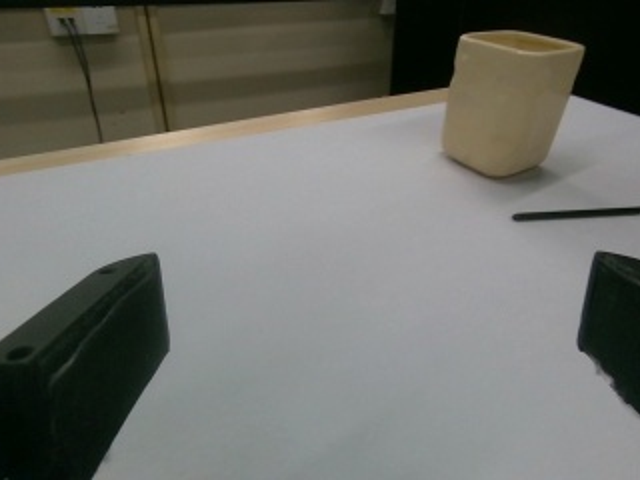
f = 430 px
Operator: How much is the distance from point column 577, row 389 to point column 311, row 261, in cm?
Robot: 16.3cm
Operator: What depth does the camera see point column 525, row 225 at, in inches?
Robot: 12.9in
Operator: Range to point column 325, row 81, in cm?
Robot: 172.4cm
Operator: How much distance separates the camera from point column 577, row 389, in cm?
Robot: 20.7cm
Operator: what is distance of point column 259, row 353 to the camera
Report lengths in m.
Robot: 0.220m
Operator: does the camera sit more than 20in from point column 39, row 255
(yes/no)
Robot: No
